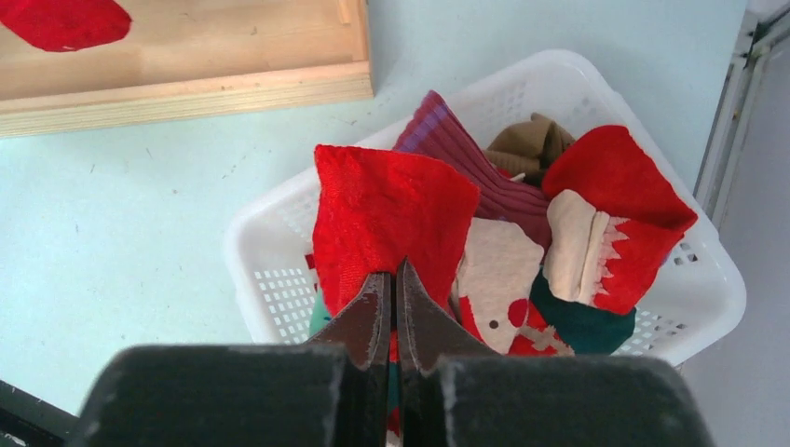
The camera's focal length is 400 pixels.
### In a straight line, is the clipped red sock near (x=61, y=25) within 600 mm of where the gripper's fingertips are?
yep

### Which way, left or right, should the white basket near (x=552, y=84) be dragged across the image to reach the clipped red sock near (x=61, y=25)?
left

